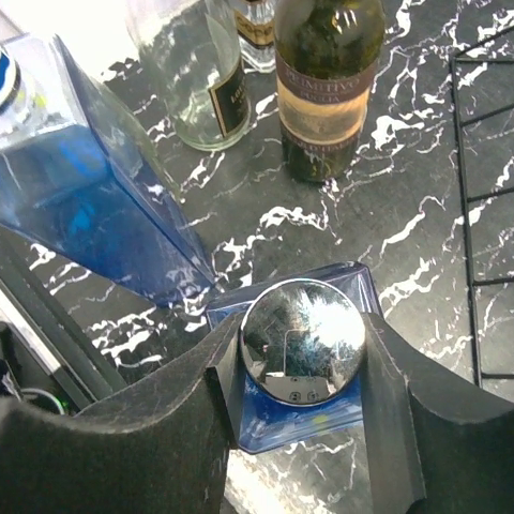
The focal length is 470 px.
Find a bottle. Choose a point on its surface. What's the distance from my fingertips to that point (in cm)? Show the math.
Where the fingertips would meet: pixel (304, 321), depth: about 14.9 cm
Bottle: pixel (330, 31), depth: about 28.0 cm
Ahead = object depth - fingertip depth = 28.0 - 14.9 = 13.1 cm
Right of the fingertips: about 1.4 cm
Down from the fingertips: about -15.8 cm
Total distance = sqrt(ahead^2 + right^2 + down^2) = sqrt(13.1^2 + 1.4^2 + (-15.8)^2) = 20.6 cm
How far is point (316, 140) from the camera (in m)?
0.378
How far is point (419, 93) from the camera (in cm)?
49.5
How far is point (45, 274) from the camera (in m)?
0.439
